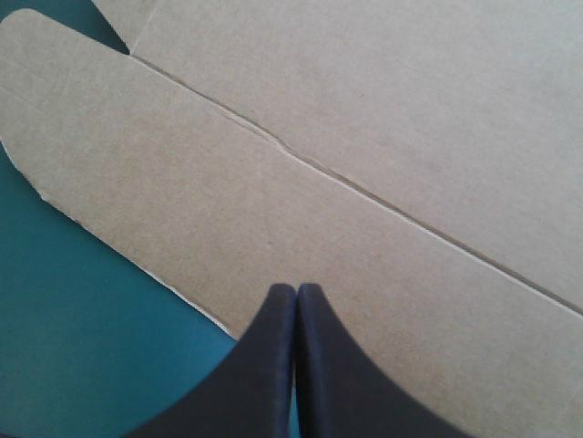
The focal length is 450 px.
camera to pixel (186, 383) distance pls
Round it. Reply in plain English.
The z-distance from the camera to pixel (186, 383) is 22 cm.
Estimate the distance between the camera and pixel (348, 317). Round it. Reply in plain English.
Measured from the camera, pixel (348, 317) is 22 cm away.
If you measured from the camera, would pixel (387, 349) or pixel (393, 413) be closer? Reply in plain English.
Looking at pixel (387, 349) and pixel (393, 413), what sits nearer the lens is pixel (393, 413).
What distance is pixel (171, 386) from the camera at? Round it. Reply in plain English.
The scene depth at pixel (171, 386) is 22 cm.
